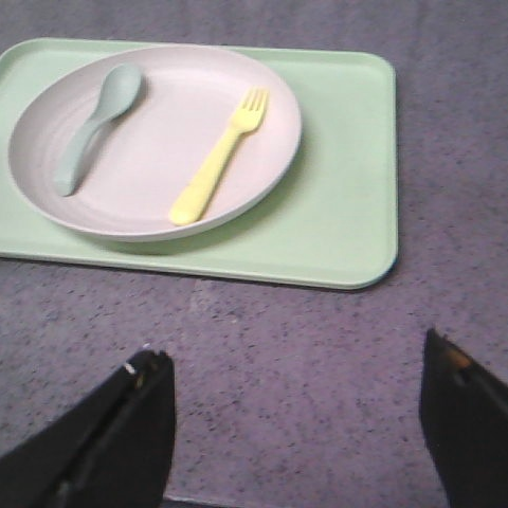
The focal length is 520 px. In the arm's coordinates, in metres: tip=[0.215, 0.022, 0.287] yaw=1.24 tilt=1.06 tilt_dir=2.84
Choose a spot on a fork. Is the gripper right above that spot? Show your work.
Fork: at (188, 206)
Spot straight below the gripper: below the image
Gap right in the image ≈ -0.081 m
Gap up in the image ≈ 0.209 m
Image right, in the arm's axes = (cos(yaw), sin(yaw)) = (cos(1.24), sin(1.24)) = (0.325, 0.946)
Image up, in the arm's axes = (-sin(yaw), cos(yaw)) = (-0.946, 0.325)
Move = gap right × image right + gap up × image up = -0.081 × (0.325, 0.946) + 0.209 × (-0.946, 0.325) = (-0.224, -0.009) m
Goal = tip + move = (0.215, 0.022) + (-0.224, -0.009) = (-0.009, 0.013) m
Distance to move = √((-0.224)² + (-0.009)²) = 0.224 m
Lined up (within 0.02 m)? 0.224 ≥ 0.02, so no
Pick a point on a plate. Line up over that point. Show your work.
Plate: at (144, 158)
Spot straight below the gripper: below the image
Gap right in the image ≈ -0.126 m
Gap up in the image ≈ 0.273 m
Image right, in the arm's axes = (cos(yaw), sin(yaw)) = (cos(1.24), sin(1.24)) = (0.325, 0.946)
Image up, in the arm's axes = (-sin(yaw), cos(yaw)) = (-0.946, 0.325)
Move = gap right × image right + gap up × image up = -0.126 × (0.325, 0.946) + 0.273 × (-0.946, 0.325) = (-0.299, -0.030) m
Goal = tip + move = (0.215, 0.022) + (-0.299, -0.030) = (-0.084, -0.008) m
Distance to move = √((-0.299)² + (-0.030)²) = 0.301 m
Already lined up (within 0.02 m)? 0.301 ≥ 0.02, so no
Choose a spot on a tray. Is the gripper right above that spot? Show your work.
Tray: at (323, 232)
Spot straight below the gripper: below the image
Gap right in the image ≈ 0.013 m
Gap up in the image ≈ 0.192 m
Image right, in the arm's axes = (cos(yaw), sin(yaw)) = (cos(1.24), sin(1.24)) = (0.325, 0.946)
Image up, in the arm's axes = (-sin(yaw), cos(yaw)) = (-0.946, 0.325)
Move = gap right × image right + gap up × image up = 0.013 × (0.325, 0.946) + 0.192 × (-0.946, 0.325) = (-0.177, 0.075) m
Goal = tip + move = (0.215, 0.022) + (-0.177, 0.075) = (0.038, 0.097) m
Distance to move = √((-0.177)² + 0.075²) = 0.192 m
Lined up (within 0.02 m)? 0.192 ≥ 0.02, so no
